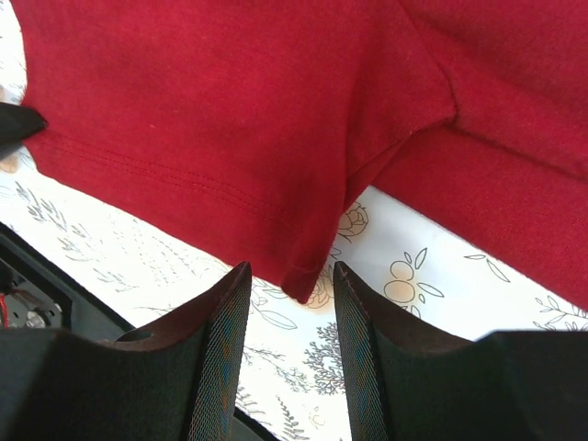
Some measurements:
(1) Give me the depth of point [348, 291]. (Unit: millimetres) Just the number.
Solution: 108
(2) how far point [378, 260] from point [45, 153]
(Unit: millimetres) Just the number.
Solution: 188
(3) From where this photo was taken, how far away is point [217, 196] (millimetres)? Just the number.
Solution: 167
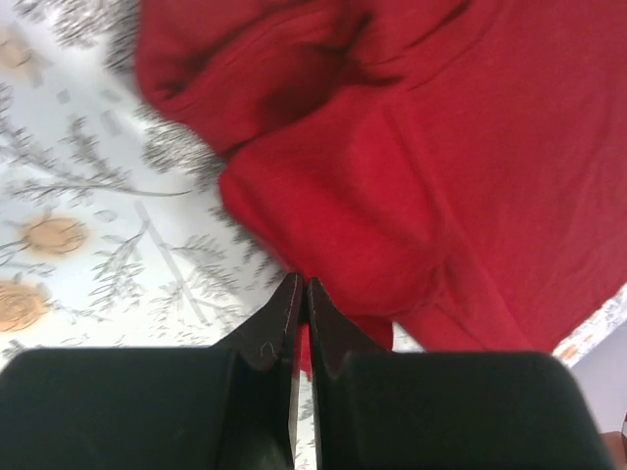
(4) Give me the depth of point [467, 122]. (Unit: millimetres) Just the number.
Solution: 217
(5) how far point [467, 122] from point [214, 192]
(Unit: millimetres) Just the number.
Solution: 147
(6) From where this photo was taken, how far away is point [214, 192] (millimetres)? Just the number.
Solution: 175
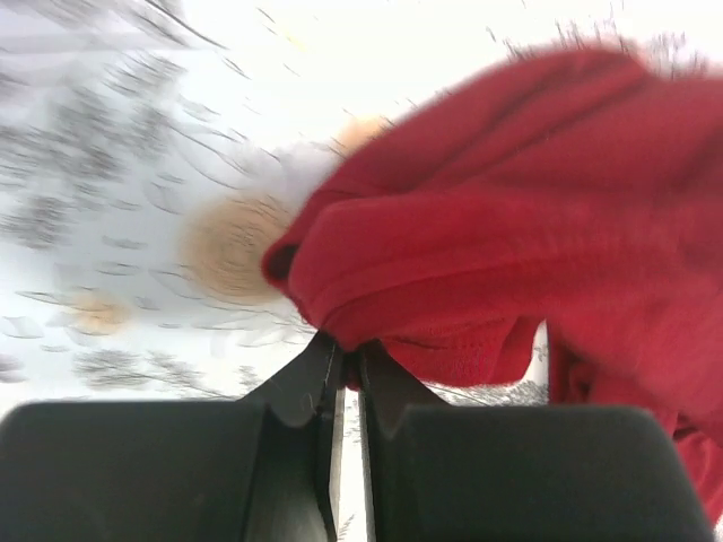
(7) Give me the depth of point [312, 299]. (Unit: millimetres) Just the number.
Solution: 136
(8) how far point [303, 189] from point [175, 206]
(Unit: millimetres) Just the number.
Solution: 41
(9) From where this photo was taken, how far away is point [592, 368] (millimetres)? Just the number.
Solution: 202
